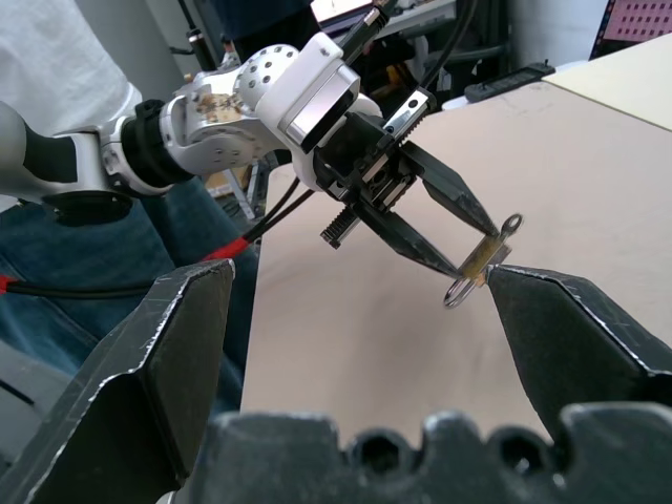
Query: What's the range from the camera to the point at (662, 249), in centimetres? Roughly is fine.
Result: 25 cm
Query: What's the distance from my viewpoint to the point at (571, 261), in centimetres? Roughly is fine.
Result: 27 cm
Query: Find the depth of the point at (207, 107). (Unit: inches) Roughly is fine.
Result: 11 in
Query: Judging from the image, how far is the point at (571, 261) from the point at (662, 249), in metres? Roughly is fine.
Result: 0.05 m
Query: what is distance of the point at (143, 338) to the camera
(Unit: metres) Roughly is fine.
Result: 0.06 m
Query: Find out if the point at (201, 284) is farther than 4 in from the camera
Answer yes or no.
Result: no
